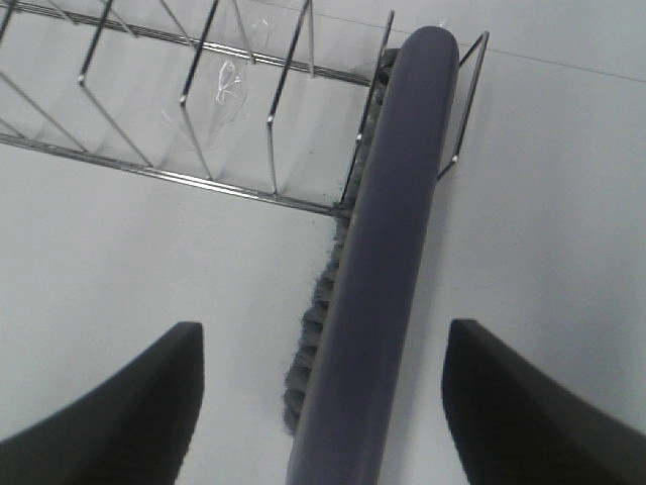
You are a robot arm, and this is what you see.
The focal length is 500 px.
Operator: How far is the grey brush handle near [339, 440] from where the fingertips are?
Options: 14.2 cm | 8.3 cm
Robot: 8.3 cm
